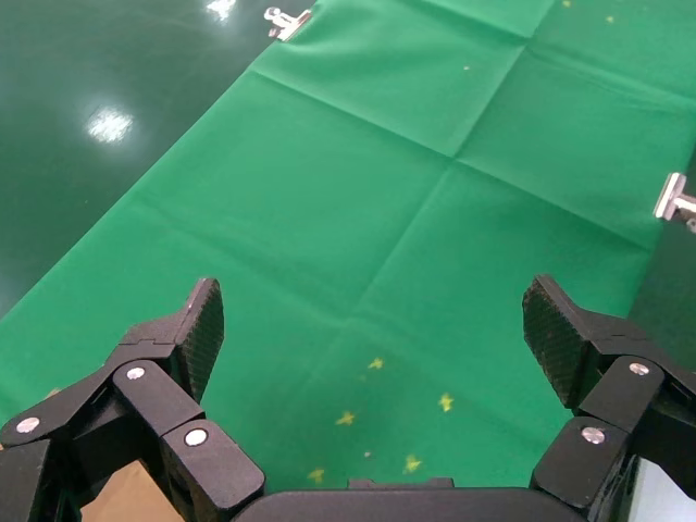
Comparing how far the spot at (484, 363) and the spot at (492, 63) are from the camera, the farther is the spot at (492, 63).
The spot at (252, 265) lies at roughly 563 mm from the camera.
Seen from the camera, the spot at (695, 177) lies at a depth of 656 mm.
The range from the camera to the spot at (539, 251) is 575 mm.
